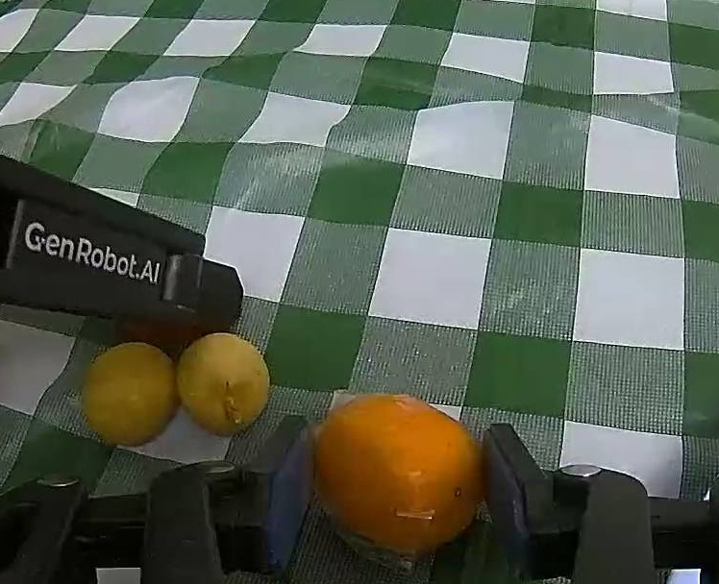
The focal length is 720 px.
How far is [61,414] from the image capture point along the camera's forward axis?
0.650 ft

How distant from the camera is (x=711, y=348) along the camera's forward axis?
188 millimetres

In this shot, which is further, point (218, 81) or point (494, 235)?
point (218, 81)

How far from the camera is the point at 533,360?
195mm

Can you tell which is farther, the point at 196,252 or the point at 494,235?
the point at 494,235

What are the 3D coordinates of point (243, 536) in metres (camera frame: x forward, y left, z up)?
(0.092, 0.016, -0.033)

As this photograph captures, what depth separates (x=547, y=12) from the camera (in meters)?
0.289

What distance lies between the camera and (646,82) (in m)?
0.262

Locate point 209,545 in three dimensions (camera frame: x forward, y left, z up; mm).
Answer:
(77, 17, -29)

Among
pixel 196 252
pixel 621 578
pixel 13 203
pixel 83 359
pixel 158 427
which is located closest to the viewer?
pixel 621 578

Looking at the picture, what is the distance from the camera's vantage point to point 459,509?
12.8 cm

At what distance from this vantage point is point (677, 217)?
216 millimetres

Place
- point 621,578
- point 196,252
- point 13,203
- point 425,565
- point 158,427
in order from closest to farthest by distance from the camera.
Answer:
point 621,578 → point 13,203 → point 196,252 → point 425,565 → point 158,427

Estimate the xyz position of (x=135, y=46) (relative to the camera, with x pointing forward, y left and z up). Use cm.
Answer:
(30.0, 10.2, 10.9)

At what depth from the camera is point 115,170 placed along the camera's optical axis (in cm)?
25.1

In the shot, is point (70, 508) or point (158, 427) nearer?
point (70, 508)

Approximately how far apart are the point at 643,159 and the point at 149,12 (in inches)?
9.28

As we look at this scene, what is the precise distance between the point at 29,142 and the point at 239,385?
14.8 cm

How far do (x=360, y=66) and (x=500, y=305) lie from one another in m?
0.120

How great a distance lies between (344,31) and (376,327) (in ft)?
0.484

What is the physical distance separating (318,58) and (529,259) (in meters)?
0.126

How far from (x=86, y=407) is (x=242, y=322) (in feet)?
0.178

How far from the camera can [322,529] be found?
0.173 m
